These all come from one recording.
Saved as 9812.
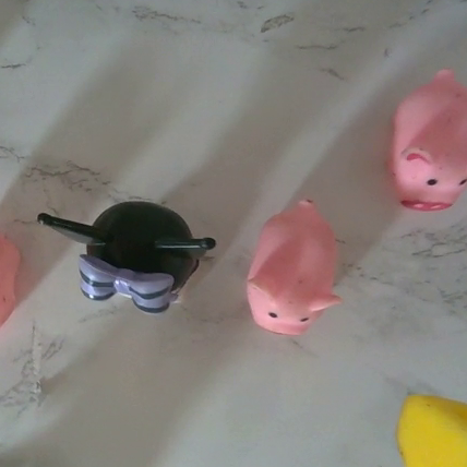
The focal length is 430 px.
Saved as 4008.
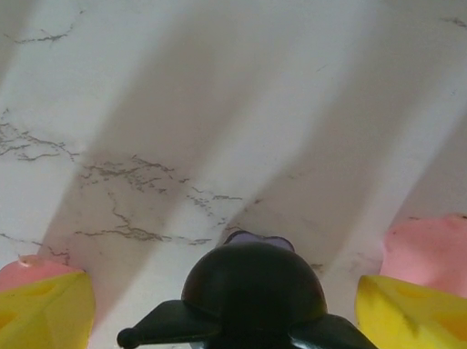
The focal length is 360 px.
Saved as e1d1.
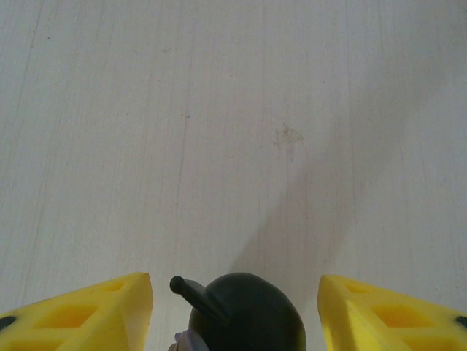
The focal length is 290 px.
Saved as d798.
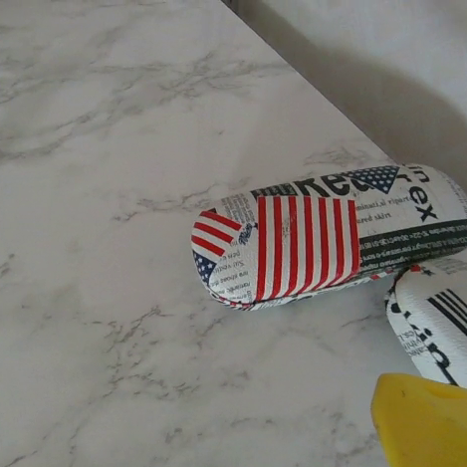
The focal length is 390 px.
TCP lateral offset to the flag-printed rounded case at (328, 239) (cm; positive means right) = 7
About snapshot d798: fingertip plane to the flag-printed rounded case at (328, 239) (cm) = 11
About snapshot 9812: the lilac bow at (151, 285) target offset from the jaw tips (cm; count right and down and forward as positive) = [-1, -1, 4]
